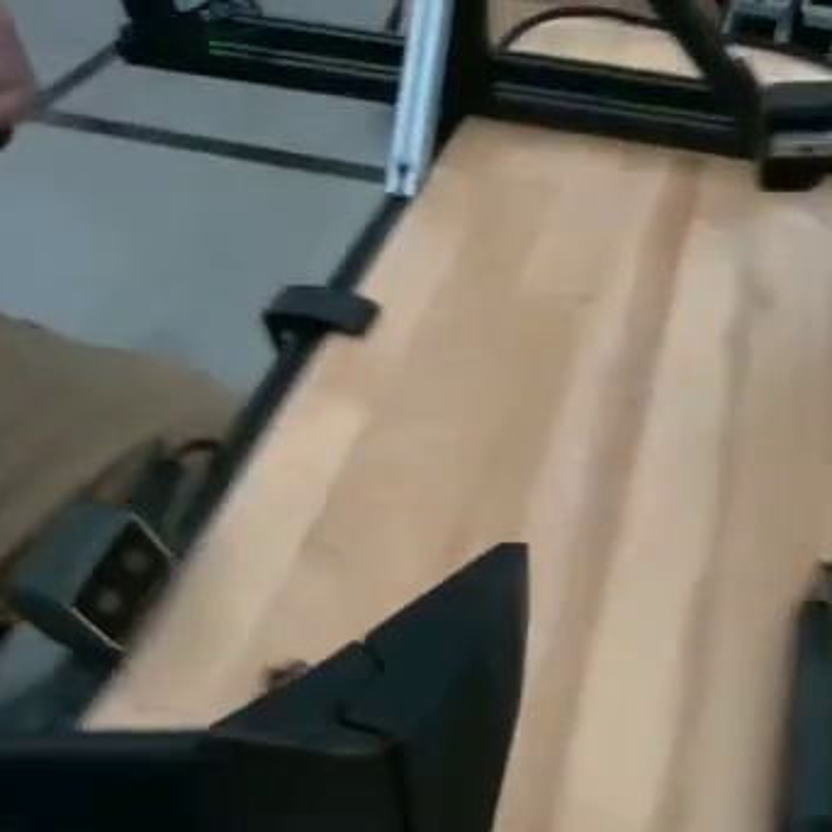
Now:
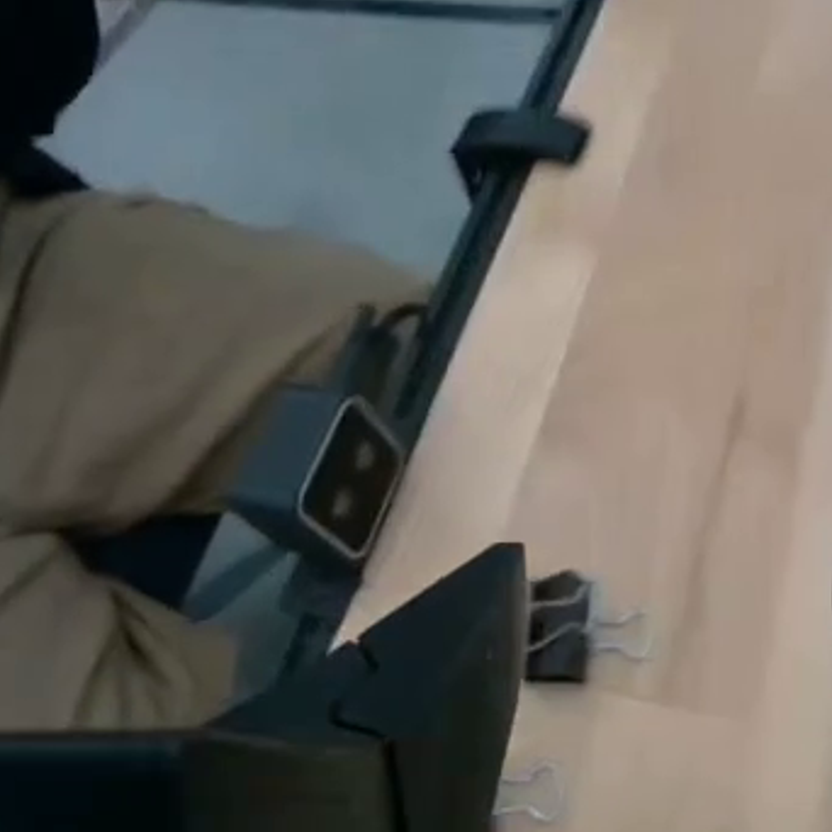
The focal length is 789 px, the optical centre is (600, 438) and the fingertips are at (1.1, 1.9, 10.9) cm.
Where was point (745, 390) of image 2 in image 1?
[470, 521]
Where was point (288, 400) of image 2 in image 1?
[79, 512]
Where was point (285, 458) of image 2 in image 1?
[66, 562]
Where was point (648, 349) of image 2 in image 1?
[400, 486]
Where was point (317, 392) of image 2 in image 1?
[104, 508]
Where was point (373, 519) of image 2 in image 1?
[132, 618]
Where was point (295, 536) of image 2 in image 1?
[66, 628]
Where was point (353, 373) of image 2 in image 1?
[139, 493]
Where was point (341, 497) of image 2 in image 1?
[109, 597]
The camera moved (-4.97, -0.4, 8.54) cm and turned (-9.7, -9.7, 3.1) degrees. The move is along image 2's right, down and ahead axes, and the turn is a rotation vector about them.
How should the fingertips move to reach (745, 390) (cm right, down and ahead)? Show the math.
Same point in image 1: (470, 521)
Lens distortion: small
With the camera's turn undone = (470, 521) rotated by (9.7, 9.7, -3.1) degrees = (606, 390)
Disparity in x = 606 − 745 = -139 px
Pixels from centre = 606 − 600 = 6 px
Depth = (focal length × move right − pixels from centre × move ahead) ÷ disparity = (789 × (-4.97) − 6 × 8.54) ÷ (-139) = (-3921.33 − 51.24) ÷ (-139) = -3972.57 ÷ (-139) = 28.6 cm
Right of the camera = (x − centre x) × depth ÷ focal length = (745 − 600) × 28.6 ÷ 789 = 5.3 cm
Down from the camera = (y − centre y) × depth ÷ focal length = (390 − 438) × 28.6 ÷ 789 = -1.7 cm
Offset = (right, down, depth) − fingertips = (5.3, -1.7, 28.6) − (1.1, 1.9, 10.9) = (4.2, -3.6, 17.7) cm
Between the fingers? no
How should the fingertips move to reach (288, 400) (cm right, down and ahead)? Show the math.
Same point in image 1: (79, 512)
Lens distortion: small, but there's too little parallax to triangulate reliably
Estimated depth ≈ 24.0 cm
Right of the camera = (x − centre x) × depth ÷ focal length = (288 − 600) × 24.0 ÷ 789 = -9.5 cm
Down from the camera = (y − centre y) × depth ÷ focal length = (400 − 438) × 24.0 ÷ 789 = -1.2 cm
Offset = (right, down, depth) − fingertips = (-9.5, -1.2, 24.0) − (1.1, 1.9, 10.9) = (-10.6, -3.1, 13.1) cm
Between the fingers? no
